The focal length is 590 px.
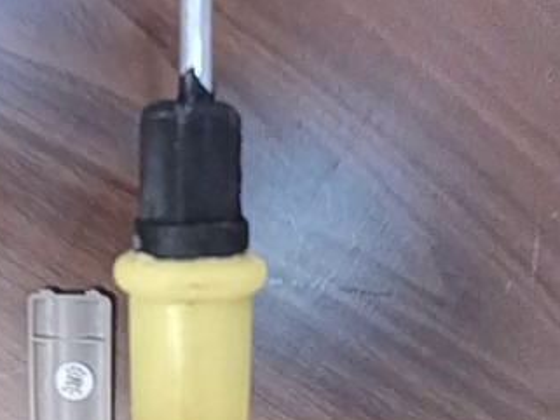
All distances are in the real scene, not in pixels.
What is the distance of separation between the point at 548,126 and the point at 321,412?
0.379 feet

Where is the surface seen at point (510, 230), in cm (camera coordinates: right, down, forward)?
(7.2, 0.5, 17.6)

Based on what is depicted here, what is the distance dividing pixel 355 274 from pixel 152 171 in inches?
4.30

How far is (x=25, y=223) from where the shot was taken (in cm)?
15.8

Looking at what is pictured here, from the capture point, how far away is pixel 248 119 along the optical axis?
0.168 m

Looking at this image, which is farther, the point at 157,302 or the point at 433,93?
the point at 433,93

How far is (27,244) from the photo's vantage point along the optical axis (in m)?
0.158

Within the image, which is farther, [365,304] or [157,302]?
[365,304]

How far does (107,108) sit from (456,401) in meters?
0.136

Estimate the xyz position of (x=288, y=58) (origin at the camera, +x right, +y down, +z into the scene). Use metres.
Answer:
(0.003, -0.044, 0.171)

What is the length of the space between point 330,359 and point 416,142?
0.069 meters

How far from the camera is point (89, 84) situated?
16.3 cm

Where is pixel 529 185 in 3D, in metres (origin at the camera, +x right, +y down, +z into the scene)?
(0.080, -0.009, 0.178)

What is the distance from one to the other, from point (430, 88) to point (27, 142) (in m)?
0.121

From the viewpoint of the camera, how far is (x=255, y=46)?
0.170m

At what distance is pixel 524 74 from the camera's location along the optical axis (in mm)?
180

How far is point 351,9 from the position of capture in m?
0.174

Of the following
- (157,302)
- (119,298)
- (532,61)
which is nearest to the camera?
(157,302)

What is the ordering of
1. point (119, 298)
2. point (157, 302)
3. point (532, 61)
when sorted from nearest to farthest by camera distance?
point (157, 302)
point (119, 298)
point (532, 61)

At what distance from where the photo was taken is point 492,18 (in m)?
0.180

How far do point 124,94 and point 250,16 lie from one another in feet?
0.144

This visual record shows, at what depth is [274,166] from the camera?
0.551ft
